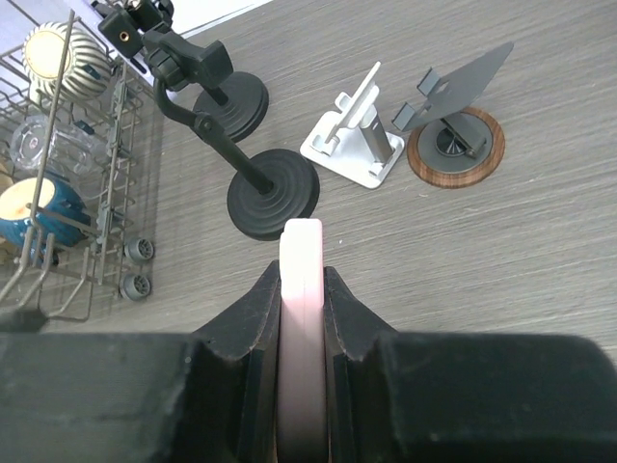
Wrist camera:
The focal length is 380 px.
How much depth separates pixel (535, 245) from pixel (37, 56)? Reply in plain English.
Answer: Pixel (37, 56) sits deeper in the scene than pixel (535, 245), by 15.9cm.
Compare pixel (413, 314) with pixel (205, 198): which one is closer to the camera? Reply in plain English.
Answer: Of pixel (413, 314) and pixel (205, 198), nearest the camera position is pixel (413, 314).
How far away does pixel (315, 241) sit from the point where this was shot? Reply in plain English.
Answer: Pixel (315, 241) lies at roughly 11.5cm from the camera.
